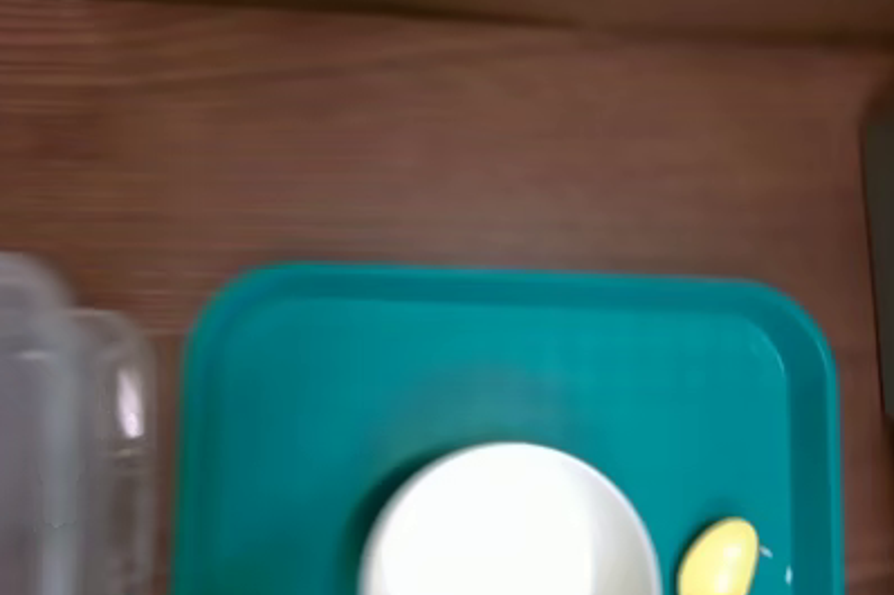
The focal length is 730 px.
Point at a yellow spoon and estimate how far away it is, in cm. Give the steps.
Location: (719, 564)
Edges: (678, 571), (750, 591)
Size in pixels = √((750 − 678)² + (591 − 571)²) = 75 px
True size ≈ 3.5 cm
Distance = focal length × true size ÷ size in pixels = 730 × 3.5 ÷ 75 = 34.1 cm
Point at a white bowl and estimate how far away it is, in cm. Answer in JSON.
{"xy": [508, 557], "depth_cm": 33.2}
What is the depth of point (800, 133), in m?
0.374
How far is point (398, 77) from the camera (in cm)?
35.8
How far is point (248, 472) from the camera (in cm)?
33.2
